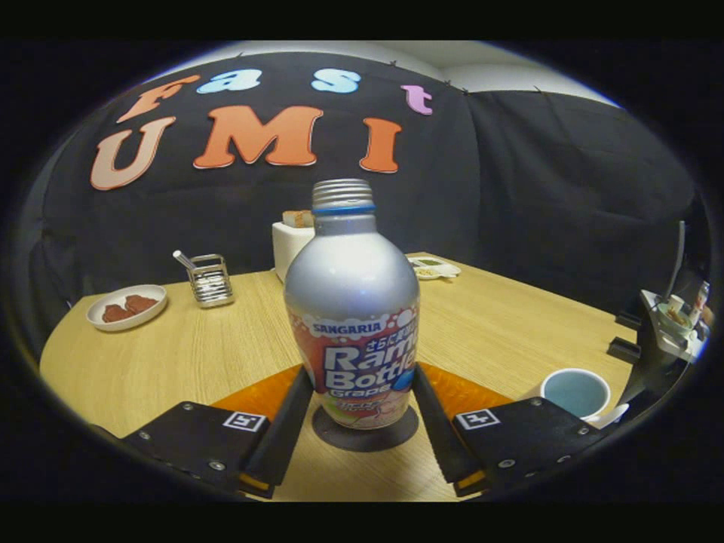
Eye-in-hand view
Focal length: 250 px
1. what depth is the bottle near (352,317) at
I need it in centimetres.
8.5 cm
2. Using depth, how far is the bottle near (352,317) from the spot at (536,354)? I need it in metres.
0.304 m
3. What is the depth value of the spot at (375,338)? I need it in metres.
0.090 m
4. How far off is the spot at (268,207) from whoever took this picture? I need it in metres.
0.516 m
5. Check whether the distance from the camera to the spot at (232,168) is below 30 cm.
No
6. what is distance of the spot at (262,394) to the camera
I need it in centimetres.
9.3 cm
